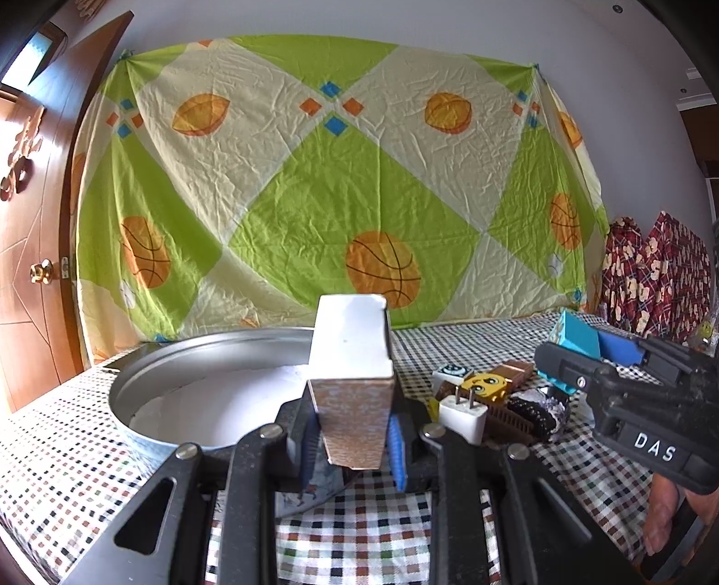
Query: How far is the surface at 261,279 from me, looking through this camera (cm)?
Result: 54.0 centimeters
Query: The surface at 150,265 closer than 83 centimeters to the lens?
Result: yes
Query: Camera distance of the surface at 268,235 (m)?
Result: 0.515 meters
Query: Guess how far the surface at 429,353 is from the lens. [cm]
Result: 44.8 centimeters
